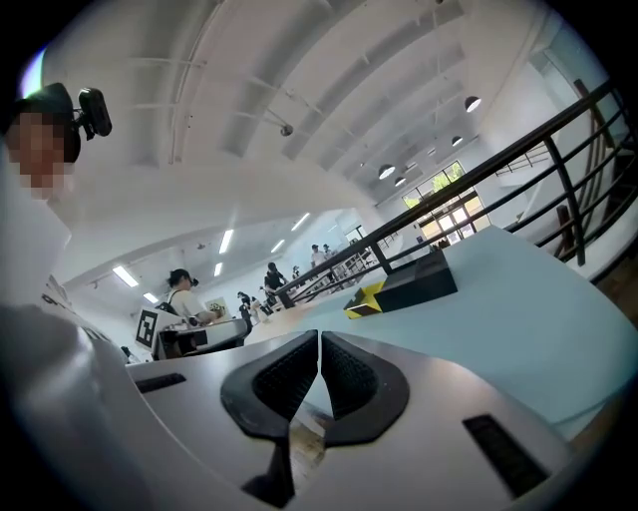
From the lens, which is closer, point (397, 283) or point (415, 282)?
point (415, 282)

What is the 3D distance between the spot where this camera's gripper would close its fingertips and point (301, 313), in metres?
1.14

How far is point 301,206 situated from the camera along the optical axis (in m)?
3.26

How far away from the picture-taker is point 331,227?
19.405 feet

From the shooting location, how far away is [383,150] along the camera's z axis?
4530mm

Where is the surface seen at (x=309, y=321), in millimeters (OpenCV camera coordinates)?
(-66, 385, 863)

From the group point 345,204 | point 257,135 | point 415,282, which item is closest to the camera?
point 415,282

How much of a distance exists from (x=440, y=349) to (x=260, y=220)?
8.877ft

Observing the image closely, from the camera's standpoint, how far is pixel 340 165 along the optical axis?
4614 millimetres

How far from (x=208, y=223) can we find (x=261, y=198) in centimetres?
109.3

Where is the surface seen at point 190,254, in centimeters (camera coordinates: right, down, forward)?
(-415.7, -12.1, 396.8)

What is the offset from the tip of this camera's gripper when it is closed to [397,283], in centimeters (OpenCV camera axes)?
(25.7, 3.2, 35.0)

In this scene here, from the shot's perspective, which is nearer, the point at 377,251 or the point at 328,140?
the point at 377,251

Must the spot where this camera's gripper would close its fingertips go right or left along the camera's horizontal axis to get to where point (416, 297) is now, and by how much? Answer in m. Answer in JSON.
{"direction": "right", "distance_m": 0.292}

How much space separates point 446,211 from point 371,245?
7723 millimetres

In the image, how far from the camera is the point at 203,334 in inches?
6.11

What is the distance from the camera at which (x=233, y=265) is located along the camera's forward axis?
220.89 inches

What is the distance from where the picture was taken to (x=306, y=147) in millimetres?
3361

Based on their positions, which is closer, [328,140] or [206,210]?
[206,210]

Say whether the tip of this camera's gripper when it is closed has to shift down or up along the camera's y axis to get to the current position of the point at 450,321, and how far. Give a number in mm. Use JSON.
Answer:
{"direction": "down", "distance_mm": 90}

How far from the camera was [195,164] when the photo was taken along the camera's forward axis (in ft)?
5.76

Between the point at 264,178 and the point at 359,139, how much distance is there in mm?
3062

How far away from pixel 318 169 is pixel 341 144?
1017 mm

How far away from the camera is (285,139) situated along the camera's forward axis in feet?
9.27

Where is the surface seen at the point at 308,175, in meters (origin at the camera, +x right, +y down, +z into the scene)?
(-0.331, -2.279, 3.852)

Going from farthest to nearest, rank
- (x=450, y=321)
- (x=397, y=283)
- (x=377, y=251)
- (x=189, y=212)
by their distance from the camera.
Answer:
(x=189, y=212), (x=377, y=251), (x=397, y=283), (x=450, y=321)

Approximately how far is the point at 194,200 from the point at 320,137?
3.25m
